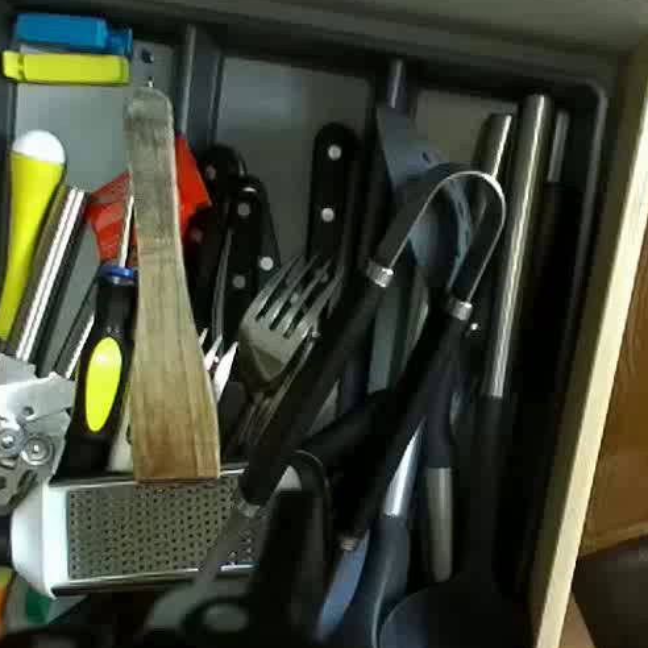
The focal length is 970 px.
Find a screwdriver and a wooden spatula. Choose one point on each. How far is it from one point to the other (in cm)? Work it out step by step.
Screwdriver: pixel (103, 357), depth ≈ 51.3 cm
Wooden spatula: pixel (167, 293), depth ≈ 51.4 cm
Offset in the image plane ≈ 4.8 cm
Depth offset = 51.4 − 51.3 = 0.1 cm
Total distance = √(offset in the image plane² + depth offset²) = √(4.8² + 0.1²) = 4.8 cm
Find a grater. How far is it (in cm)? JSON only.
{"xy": [137, 528], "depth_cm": 53.6}
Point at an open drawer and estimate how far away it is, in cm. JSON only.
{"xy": [615, 331], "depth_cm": 47.4}
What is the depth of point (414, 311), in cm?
49.5
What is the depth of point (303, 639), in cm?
11.3
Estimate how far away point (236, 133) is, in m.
0.539
